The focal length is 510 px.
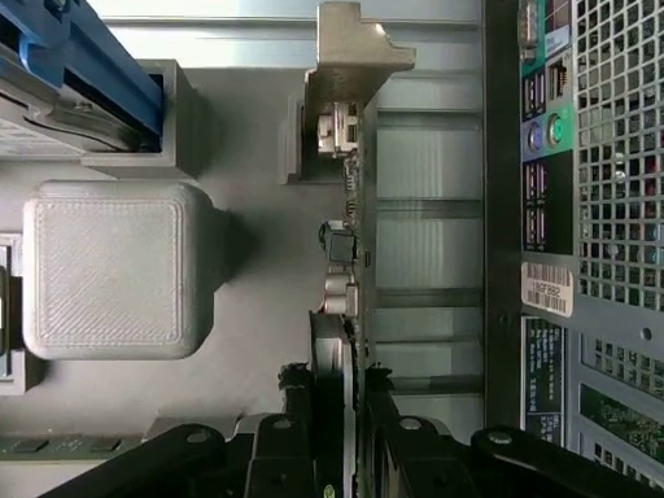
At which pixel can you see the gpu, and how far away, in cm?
(353, 252), 15.1 cm

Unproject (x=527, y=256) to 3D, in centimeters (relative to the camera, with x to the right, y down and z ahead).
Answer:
(7.9, 0.3, 21.2)

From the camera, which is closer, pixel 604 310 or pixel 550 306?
pixel 604 310

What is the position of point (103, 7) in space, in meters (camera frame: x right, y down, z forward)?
(-0.100, -0.106, 0.213)

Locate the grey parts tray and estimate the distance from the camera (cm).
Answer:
(244, 304), 21.8 cm

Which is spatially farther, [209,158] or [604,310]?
[209,158]

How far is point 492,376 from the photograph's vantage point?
21.9cm

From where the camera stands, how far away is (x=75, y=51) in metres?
0.102

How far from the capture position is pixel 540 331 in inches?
8.59

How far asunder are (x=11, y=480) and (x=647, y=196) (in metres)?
0.261

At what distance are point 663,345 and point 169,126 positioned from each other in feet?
0.539

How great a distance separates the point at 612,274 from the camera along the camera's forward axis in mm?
159

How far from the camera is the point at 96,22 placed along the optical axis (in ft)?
0.363

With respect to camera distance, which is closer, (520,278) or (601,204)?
(601,204)

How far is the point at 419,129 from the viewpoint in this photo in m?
0.225

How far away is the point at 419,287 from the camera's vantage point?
228 millimetres

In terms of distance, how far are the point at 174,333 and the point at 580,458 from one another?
0.248 ft

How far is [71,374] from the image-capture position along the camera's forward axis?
0.212m
